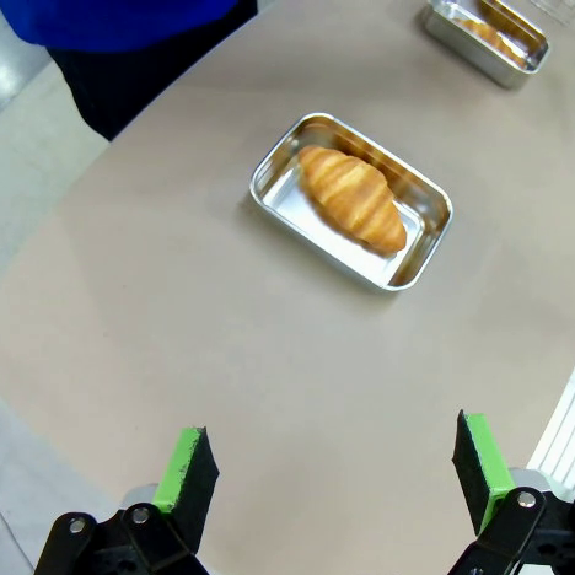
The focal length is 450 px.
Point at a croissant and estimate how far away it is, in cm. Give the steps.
Location: (350, 191)
Endpoints: (305, 147), (404, 246)
Apparent size = √((404 − 305)² + (246 − 147)²) = 140 px
Actual size ≈ 14.6 cm
Distance = focal length × actual size / apparent size = 450 × 14.6 / 140 = 46.9 cm
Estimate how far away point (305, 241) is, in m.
0.450
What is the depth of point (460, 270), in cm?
48.7
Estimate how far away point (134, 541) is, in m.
0.086
